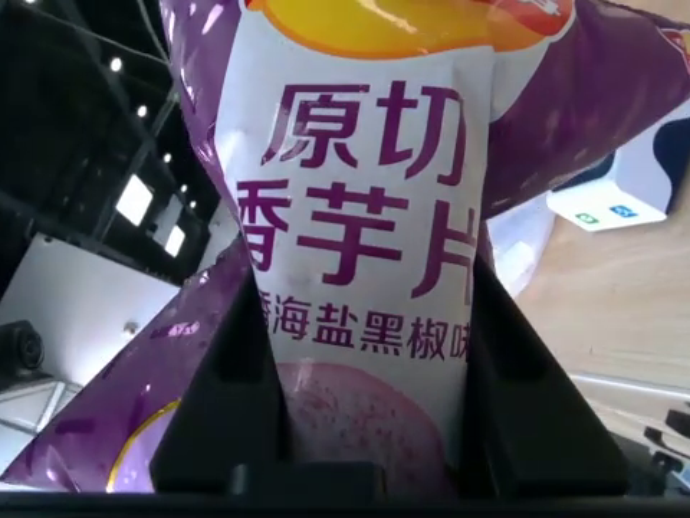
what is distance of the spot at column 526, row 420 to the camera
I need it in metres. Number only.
0.073
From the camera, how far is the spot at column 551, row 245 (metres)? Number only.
0.513
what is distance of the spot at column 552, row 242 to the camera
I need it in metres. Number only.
0.512
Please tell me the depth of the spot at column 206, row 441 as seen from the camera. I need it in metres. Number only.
0.070
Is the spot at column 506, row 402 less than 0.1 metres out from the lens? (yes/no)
Yes.
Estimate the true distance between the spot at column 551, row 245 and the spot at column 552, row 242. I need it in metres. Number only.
0.003
